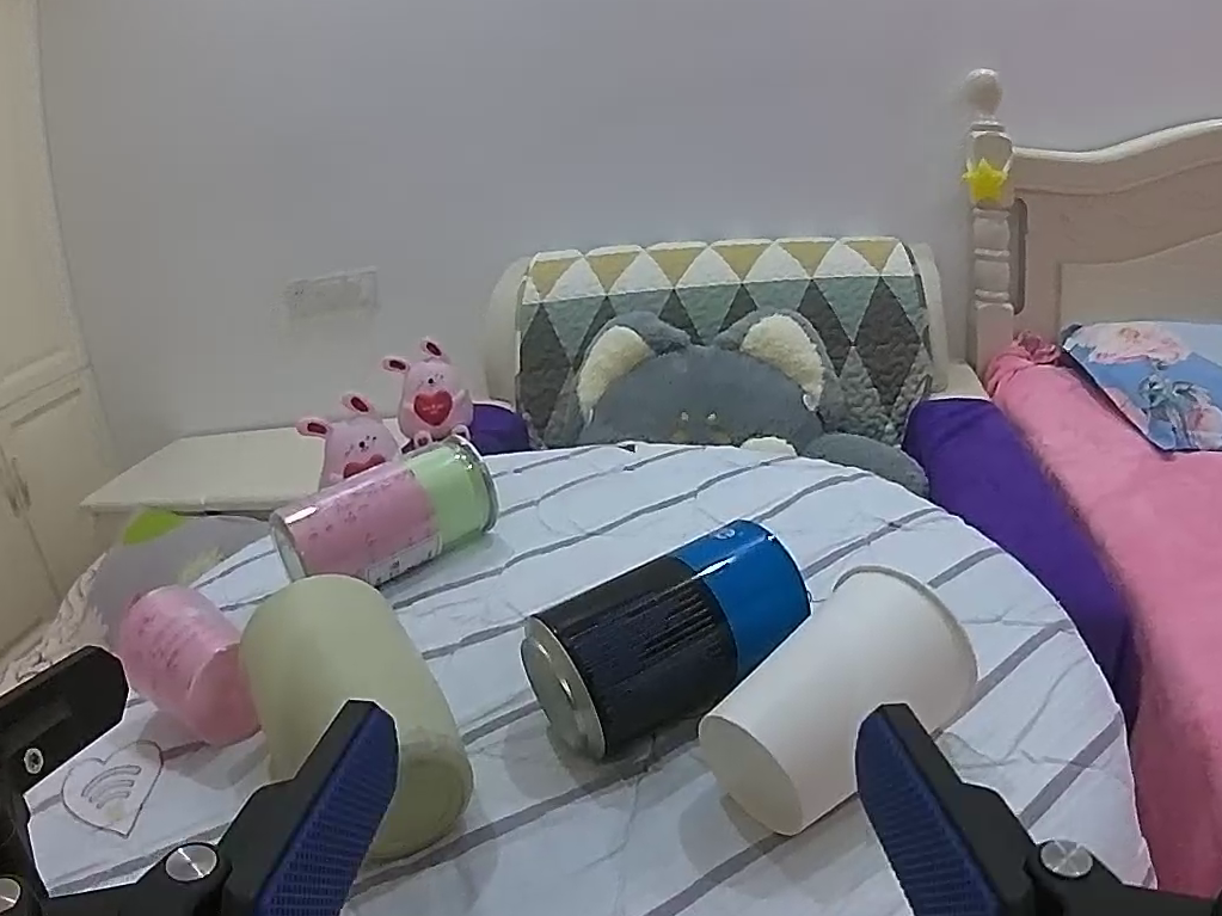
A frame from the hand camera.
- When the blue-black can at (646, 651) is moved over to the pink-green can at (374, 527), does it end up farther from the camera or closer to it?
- farther
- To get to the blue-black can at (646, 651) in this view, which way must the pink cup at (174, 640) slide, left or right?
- right
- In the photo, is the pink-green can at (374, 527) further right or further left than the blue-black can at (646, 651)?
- left
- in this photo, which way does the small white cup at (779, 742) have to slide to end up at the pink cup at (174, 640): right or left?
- left
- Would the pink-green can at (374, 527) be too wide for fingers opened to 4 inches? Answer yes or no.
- no
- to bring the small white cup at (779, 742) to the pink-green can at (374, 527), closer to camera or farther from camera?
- farther
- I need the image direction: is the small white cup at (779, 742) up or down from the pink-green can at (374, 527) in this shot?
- down
